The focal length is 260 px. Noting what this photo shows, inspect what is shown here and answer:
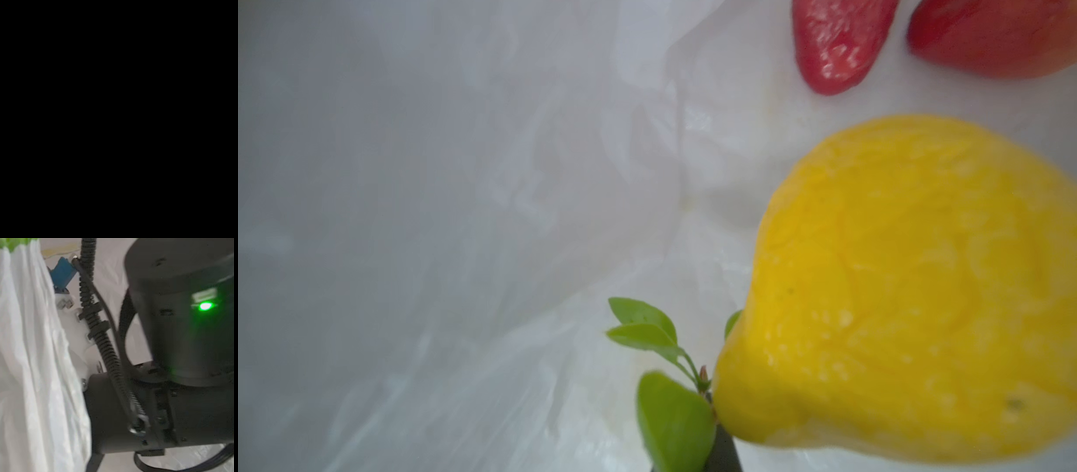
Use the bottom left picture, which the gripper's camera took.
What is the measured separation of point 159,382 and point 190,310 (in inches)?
1.72

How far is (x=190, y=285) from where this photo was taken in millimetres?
103

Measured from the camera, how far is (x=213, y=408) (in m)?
0.14

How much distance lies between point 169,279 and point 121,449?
0.09 metres

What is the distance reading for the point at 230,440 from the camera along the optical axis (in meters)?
0.14

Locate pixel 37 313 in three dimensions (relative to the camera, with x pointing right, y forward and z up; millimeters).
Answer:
(-25, 81, 12)

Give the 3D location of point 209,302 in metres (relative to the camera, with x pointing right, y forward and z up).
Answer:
(0.029, 0.104, 0.016)

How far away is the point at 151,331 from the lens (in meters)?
0.12

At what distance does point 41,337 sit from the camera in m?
0.08

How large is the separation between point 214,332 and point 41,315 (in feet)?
0.21

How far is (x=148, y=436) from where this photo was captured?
14.6 cm

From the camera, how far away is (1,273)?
0.265ft

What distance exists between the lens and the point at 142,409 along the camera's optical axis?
14.0 centimetres

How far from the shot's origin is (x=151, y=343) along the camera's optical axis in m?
0.13

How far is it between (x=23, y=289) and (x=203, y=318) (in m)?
0.06

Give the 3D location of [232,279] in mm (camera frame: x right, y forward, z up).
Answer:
(34, 100, 22)
